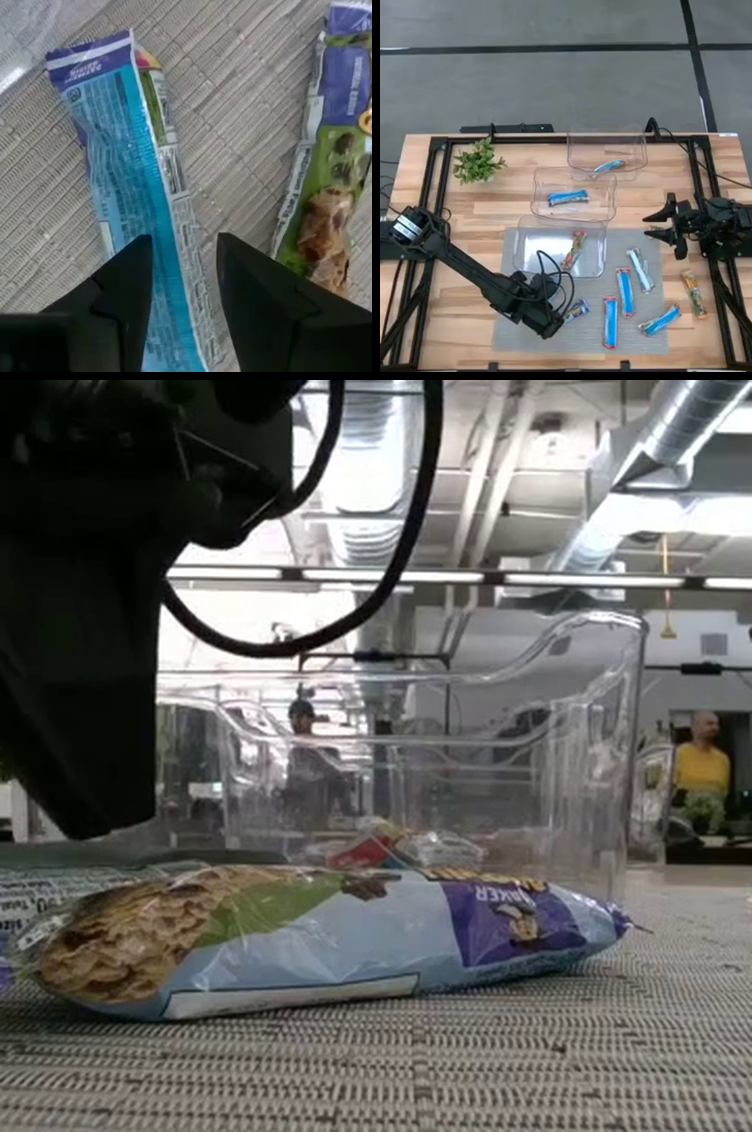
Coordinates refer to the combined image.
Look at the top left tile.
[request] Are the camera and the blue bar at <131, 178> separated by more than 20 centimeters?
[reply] no
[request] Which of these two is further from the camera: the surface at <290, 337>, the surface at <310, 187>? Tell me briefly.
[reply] Probably the surface at <310, 187>.
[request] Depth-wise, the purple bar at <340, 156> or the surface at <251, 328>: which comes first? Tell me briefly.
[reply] The surface at <251, 328> is closest.
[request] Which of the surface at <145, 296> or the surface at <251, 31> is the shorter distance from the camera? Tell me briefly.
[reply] Looks like the surface at <145, 296>.
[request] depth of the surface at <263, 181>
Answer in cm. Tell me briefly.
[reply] I'd say 14.9 centimeters.
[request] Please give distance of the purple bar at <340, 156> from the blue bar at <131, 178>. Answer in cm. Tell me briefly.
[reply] About 8.0 centimeters.
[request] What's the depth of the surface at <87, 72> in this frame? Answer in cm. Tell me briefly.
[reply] Its depth is about 11.1 centimeters.
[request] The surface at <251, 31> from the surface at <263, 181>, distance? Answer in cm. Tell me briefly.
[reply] ~6.3 centimeters
